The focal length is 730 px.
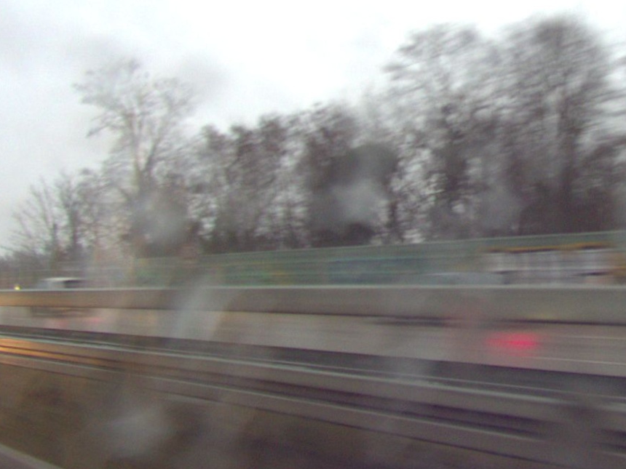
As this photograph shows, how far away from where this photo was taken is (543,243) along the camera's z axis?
849 inches

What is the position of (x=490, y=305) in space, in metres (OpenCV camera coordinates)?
(0.93, 0.36, 3.74)

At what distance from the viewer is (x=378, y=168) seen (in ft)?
111

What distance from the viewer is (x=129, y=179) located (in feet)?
148

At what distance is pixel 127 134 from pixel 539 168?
3098cm

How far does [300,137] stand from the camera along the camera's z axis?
39501mm

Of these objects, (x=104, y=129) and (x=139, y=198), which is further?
(x=139, y=198)

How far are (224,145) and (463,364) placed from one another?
33060mm

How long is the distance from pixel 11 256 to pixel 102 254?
10.7 meters

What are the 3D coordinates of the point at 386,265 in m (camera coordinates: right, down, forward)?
(2.77, 1.12, 27.06)

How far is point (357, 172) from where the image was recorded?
113ft

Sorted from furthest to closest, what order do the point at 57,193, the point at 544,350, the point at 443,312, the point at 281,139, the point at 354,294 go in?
the point at 57,193 > the point at 281,139 > the point at 354,294 > the point at 443,312 > the point at 544,350

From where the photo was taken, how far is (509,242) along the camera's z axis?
22.5 metres

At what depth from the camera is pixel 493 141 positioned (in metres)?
26.8

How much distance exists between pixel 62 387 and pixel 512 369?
6040 mm

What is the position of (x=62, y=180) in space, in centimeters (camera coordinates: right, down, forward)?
(-1936, -406, 6282)

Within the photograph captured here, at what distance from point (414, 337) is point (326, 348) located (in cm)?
1054

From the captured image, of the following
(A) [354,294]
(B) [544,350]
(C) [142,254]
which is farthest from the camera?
(C) [142,254]

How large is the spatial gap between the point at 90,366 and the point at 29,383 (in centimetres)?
254

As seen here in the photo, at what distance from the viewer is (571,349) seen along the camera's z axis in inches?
130

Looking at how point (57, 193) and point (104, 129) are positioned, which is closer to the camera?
point (104, 129)

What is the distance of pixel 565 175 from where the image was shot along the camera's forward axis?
23.0 metres

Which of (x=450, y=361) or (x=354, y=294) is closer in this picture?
(x=450, y=361)
